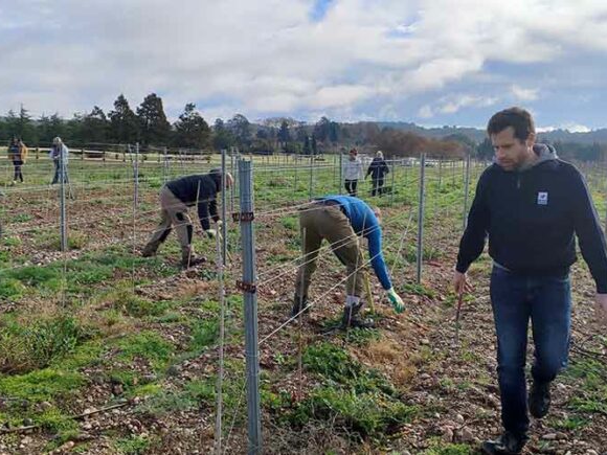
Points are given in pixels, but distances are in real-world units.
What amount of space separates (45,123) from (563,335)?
5136 cm

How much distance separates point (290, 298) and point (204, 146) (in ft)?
154

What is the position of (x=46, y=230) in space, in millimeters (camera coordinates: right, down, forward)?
(-4394, 54, 9688)

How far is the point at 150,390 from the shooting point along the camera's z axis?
12.4 ft

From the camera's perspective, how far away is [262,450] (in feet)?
9.69

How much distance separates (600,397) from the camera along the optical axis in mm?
3888

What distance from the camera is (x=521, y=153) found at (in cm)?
296

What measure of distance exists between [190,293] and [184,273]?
985 millimetres

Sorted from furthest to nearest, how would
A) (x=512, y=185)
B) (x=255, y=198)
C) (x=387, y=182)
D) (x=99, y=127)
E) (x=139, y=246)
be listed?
(x=99, y=127) > (x=387, y=182) > (x=255, y=198) > (x=139, y=246) > (x=512, y=185)

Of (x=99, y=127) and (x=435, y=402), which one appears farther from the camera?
(x=99, y=127)

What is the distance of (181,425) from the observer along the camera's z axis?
3.41 metres

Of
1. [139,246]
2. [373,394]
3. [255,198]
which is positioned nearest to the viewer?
[373,394]

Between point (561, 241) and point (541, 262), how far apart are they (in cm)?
15

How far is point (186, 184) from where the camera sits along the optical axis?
297 inches

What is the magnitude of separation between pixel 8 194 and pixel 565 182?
47.5 ft

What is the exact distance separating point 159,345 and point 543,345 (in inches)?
113

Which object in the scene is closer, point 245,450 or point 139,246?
point 245,450

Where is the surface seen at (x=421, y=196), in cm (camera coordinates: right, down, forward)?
(148, -40, 728)

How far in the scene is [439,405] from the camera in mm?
3787

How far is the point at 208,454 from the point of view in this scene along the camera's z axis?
312 centimetres

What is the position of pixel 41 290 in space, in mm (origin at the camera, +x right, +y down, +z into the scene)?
(-2832, 678, 6119)

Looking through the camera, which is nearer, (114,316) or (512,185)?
(512,185)

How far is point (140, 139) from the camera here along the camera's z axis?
48.5 meters
